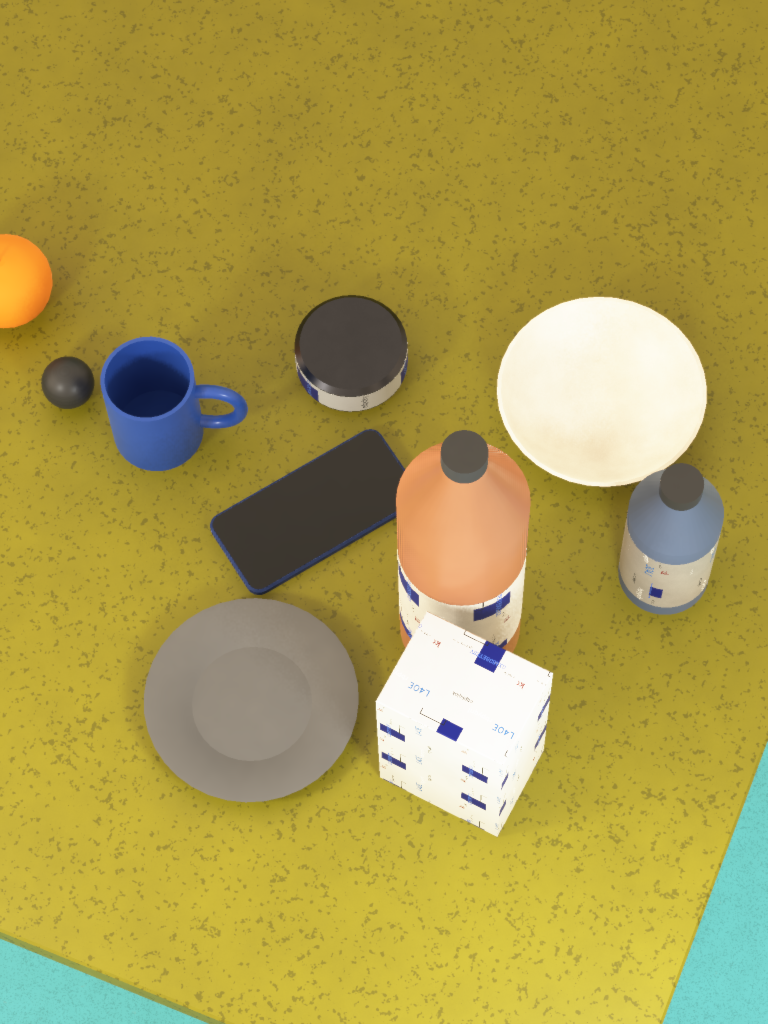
Q: Measure point column 69, row 315 to the box near column 462, row 723, straight line. Answer in a sentence.
A: Point column 69, row 315 and the box near column 462, row 723 sit about 0.52 m from each other.
Q: Measure the plate near column 251, row 700 to the phone near column 310, row 512, straight line. Answer in a sentence.
A: The plate near column 251, row 700 and the phone near column 310, row 512 sit about 0.15 m from each other.
Q: Measure the ball near column 67, row 382 to point column 118, row 37, straight line. Answer in a sentence.
A: The ball near column 67, row 382 and point column 118, row 37 sit about 0.33 m from each other.
